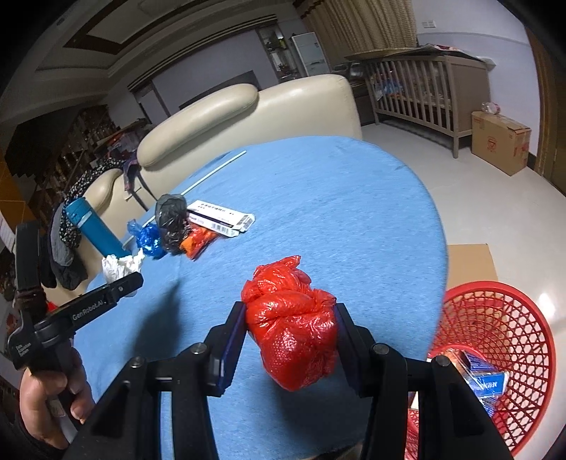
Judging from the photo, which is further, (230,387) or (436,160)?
(436,160)

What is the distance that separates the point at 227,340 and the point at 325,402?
0.116 meters

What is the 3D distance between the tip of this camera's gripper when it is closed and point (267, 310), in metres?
0.025

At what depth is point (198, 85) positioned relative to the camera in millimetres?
3210

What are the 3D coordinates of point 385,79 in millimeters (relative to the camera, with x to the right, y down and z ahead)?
(982, -1683, 1507)

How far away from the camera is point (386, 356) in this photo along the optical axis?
6.7 centimetres

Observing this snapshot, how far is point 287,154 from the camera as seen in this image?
527 millimetres

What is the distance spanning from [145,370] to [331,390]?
0.141 metres

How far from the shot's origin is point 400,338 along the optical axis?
153 millimetres

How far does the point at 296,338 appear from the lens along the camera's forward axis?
98 millimetres

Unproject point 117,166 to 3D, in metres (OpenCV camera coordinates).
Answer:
(-0.840, -0.412, 0.781)

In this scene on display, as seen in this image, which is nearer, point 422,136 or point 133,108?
point 422,136

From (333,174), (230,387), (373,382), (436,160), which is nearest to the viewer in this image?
(373,382)

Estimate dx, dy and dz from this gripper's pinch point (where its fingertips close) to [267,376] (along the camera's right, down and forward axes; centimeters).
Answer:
(-1.8, 7.7, 4.1)

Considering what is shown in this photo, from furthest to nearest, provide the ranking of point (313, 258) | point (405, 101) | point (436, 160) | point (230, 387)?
point (405, 101)
point (436, 160)
point (313, 258)
point (230, 387)

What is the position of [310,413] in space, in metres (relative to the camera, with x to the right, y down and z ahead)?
(0.019, 0.130, 0.135)

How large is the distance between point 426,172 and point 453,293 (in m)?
1.459

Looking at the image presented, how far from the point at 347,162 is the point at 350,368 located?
0.388 metres

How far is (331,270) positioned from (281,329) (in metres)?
0.138

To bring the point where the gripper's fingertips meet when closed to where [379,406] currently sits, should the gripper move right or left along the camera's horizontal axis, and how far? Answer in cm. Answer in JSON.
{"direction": "right", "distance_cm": 2.5}

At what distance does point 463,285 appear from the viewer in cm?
19.4

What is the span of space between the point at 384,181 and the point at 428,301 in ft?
0.695

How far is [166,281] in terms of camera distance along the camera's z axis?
0.332 meters

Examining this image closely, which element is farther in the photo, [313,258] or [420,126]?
[420,126]

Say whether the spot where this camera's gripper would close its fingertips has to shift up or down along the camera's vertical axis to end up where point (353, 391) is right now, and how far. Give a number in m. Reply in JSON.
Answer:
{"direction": "down", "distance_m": 0.075}

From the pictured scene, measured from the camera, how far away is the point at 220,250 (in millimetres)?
329

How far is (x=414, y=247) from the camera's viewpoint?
0.208 metres
